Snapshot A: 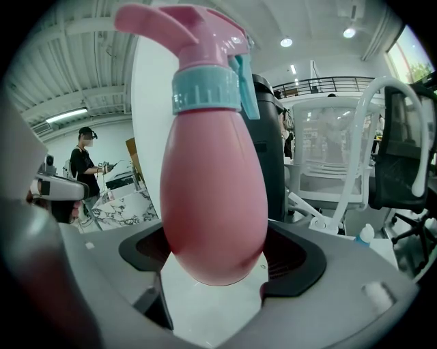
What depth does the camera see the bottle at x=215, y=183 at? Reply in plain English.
It's about 4.5cm away.
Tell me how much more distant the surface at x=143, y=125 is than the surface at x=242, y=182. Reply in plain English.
The gap is 37.4cm.
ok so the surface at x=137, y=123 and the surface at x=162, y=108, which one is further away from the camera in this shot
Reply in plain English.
That would be the surface at x=162, y=108.
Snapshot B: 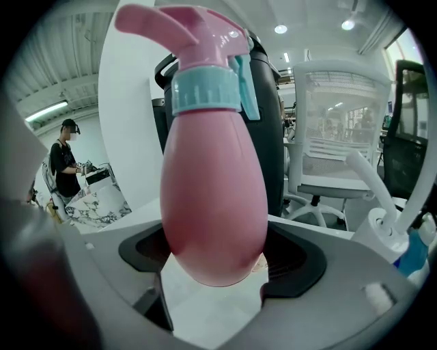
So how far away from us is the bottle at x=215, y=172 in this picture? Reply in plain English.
Around 4.4cm.
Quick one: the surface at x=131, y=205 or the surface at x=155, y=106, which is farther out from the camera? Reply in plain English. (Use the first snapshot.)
The surface at x=131, y=205 is farther.
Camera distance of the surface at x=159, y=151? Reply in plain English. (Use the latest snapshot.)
It's roughly 45.7cm from the lens.
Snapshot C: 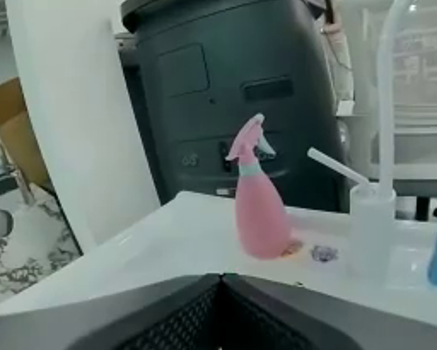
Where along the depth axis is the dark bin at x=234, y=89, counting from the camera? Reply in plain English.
Estimated at 60.7cm.
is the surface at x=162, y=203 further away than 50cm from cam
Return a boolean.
True
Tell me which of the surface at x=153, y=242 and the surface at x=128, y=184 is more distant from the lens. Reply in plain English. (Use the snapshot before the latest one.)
Probably the surface at x=128, y=184.
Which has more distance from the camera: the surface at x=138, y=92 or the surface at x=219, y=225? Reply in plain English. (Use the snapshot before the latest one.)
The surface at x=138, y=92 is farther.
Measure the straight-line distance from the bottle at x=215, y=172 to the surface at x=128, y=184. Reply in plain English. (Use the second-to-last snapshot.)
The distance is about 50.5cm.
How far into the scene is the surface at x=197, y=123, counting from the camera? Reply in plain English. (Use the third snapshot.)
68.7cm from the camera.
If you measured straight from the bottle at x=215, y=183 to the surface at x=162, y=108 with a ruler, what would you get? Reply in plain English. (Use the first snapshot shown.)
I get 63.9cm.
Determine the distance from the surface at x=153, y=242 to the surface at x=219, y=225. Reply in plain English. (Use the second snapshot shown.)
My estimate is 4.5cm.
